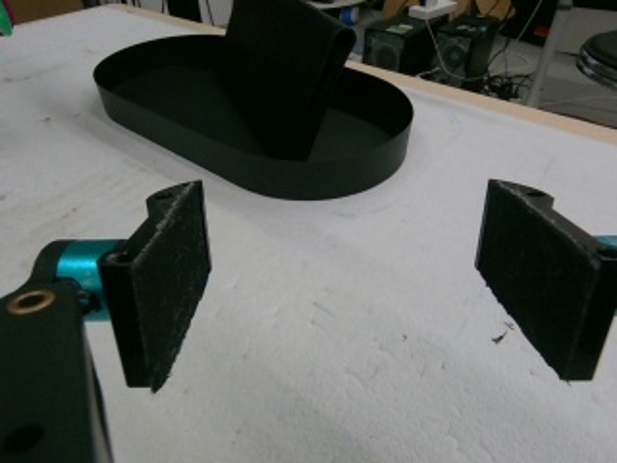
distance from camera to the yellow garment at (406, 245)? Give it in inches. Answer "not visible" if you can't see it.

not visible

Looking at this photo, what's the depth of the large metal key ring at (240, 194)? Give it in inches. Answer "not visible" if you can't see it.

not visible

